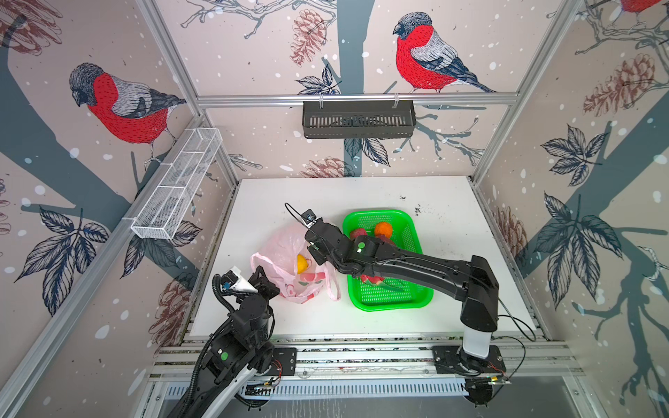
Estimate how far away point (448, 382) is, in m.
0.712
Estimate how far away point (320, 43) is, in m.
0.852
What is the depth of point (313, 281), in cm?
82.2
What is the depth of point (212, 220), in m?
1.143
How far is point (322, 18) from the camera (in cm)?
80.0
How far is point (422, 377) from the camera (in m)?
0.720
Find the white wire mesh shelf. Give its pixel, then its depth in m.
(174, 186), 0.797 m
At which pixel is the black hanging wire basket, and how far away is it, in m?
(341, 119), 1.104 m
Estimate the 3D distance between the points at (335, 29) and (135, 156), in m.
0.718
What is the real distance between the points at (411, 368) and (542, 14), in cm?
115.0
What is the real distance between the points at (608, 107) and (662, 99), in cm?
11.5
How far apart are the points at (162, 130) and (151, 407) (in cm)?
79.9
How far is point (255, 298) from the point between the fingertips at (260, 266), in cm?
19.2
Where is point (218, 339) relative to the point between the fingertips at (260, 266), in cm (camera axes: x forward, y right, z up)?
-19.4, -2.9, -11.0
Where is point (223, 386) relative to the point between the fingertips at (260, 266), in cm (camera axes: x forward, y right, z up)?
-22.3, -0.5, -19.3
